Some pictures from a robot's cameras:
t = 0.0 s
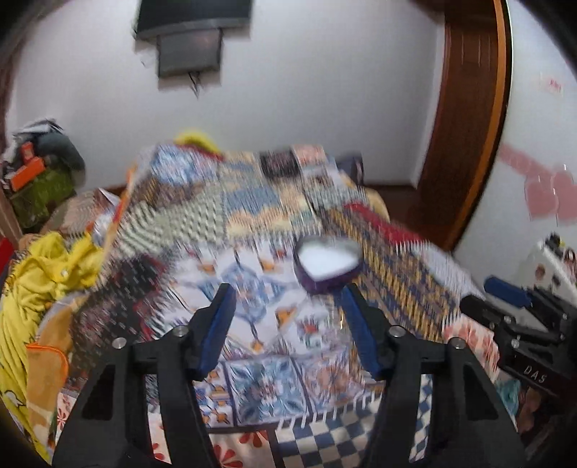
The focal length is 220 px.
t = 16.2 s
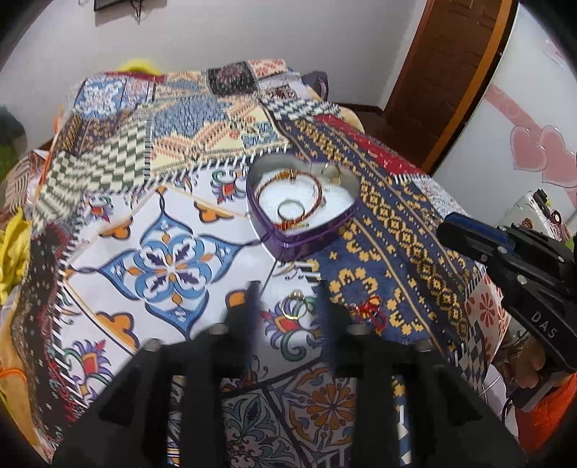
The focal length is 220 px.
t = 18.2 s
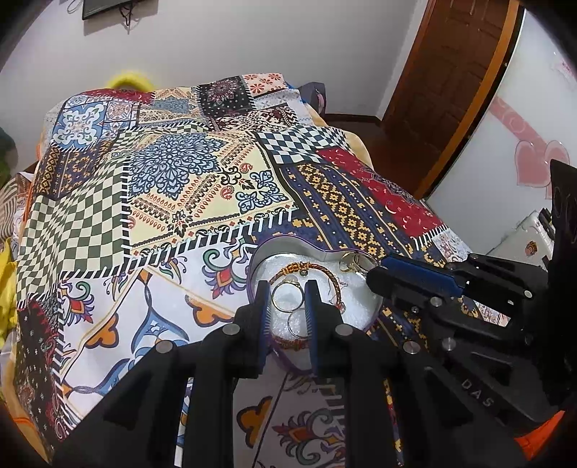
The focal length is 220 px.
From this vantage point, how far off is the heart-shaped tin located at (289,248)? Approximately 7 inches
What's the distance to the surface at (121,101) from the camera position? Approximately 13 inches
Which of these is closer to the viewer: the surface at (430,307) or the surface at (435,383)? The surface at (435,383)
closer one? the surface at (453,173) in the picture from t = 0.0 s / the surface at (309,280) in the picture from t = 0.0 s The surface at (309,280) in the picture from t = 0.0 s
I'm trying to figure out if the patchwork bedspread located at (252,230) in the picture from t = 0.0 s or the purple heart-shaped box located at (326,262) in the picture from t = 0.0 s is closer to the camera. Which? The purple heart-shaped box
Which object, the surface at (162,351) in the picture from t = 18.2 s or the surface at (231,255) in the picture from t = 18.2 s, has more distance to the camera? The surface at (231,255) in the picture from t = 18.2 s
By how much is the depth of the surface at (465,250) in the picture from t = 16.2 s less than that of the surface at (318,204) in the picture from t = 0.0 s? 14 inches
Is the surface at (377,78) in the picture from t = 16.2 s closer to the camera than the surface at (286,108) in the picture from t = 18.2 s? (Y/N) N
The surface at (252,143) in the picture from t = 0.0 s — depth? Approximately 56 inches
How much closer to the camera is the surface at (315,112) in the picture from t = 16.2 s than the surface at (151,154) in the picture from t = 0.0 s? 8 inches
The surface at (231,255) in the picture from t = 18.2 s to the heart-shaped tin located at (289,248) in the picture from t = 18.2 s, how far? Approximately 2 inches
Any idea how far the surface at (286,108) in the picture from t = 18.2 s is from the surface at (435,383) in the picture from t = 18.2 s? Approximately 25 inches
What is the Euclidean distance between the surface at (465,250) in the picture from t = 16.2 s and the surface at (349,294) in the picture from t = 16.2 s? Approximately 4 inches
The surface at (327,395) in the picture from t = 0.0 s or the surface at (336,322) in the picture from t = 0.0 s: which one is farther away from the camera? The surface at (336,322) in the picture from t = 0.0 s
